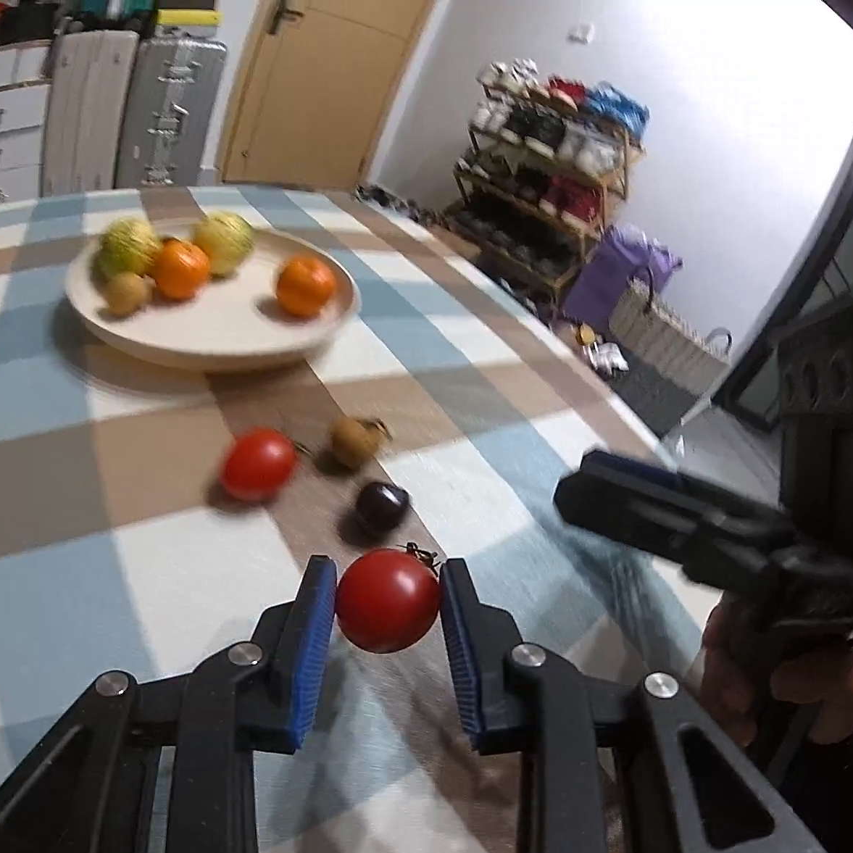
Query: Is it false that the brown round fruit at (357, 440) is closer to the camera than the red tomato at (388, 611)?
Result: Yes
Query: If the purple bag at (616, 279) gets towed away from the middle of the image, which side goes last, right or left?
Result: Left
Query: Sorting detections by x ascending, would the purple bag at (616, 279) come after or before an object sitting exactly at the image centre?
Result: After
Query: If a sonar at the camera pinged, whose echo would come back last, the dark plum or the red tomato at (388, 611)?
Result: The dark plum
